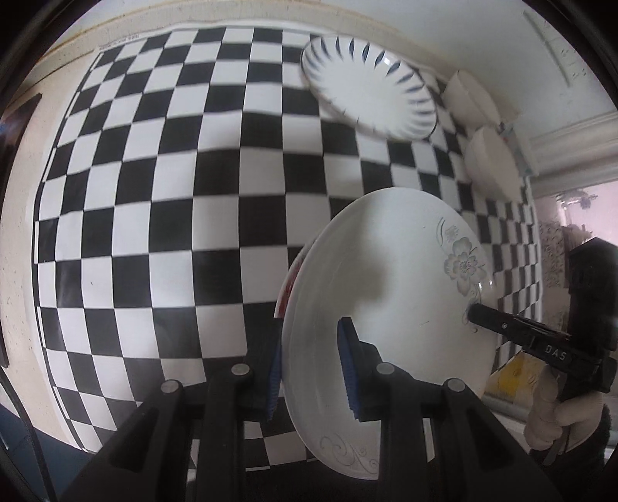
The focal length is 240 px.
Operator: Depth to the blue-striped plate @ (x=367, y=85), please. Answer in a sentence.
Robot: It's 24.6cm away.
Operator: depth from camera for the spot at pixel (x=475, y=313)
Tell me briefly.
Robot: About 16.9cm from the camera.
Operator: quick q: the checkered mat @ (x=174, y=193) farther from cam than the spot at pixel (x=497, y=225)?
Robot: no
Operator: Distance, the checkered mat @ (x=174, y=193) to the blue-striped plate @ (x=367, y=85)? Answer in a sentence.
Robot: I get 27.3cm.
